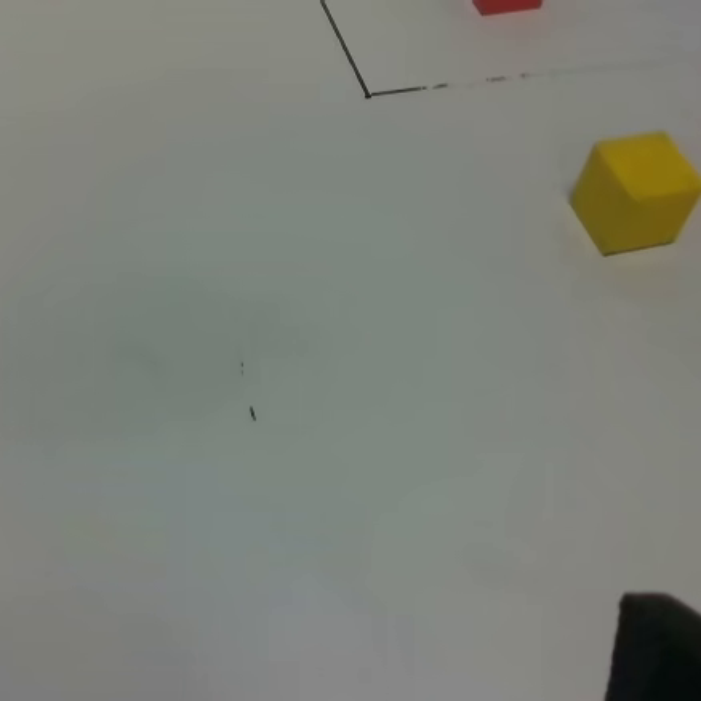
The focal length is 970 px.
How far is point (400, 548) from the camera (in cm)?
37.7
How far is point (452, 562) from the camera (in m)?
0.38
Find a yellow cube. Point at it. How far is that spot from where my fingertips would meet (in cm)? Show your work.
Where the fingertips would meet: pixel (304, 626), depth ≈ 12.4 cm
Yellow cube: pixel (637, 192), depth ≈ 44.3 cm
Forward = object depth - fingertip depth = 44.3 - 12.4 = 31.9 cm
Right of the fingertips ≈ 16.0 cm
Down from the fingertips ≈ -12.0 cm
Total distance = sqrt(forward^2 + right^2 + down^2) = sqrt(31.9^2 + 16.0^2 + (-12.0)^2) = 37.7 cm
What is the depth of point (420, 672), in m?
0.35
